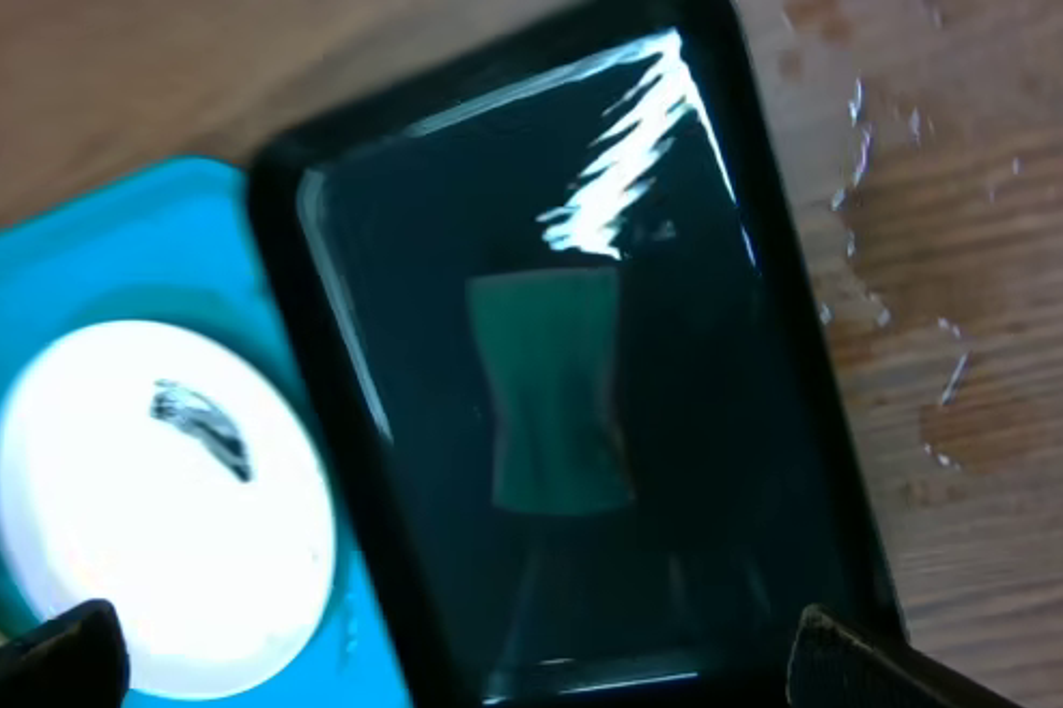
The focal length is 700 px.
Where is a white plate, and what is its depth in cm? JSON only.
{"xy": [132, 524], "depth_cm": 35.2}
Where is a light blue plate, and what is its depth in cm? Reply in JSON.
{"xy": [143, 255], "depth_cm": 32.7}
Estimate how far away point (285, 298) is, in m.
0.282
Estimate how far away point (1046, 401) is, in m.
0.244
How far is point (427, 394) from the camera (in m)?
0.300
